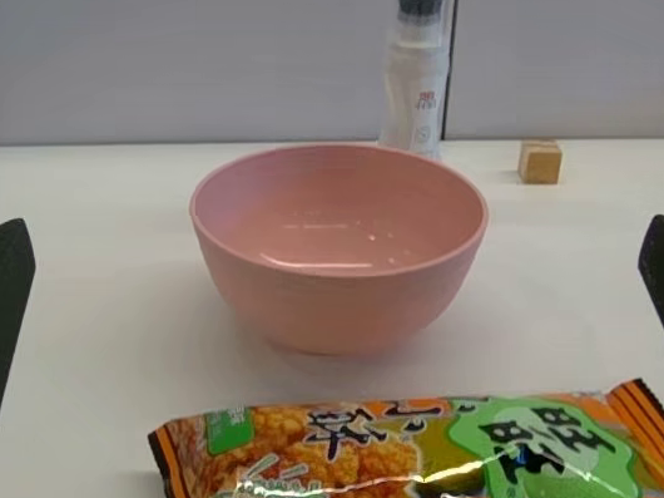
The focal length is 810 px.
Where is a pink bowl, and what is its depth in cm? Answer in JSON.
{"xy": [340, 226], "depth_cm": 47.9}
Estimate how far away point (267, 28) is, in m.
0.63
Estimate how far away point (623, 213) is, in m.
0.56
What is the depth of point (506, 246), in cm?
52.0
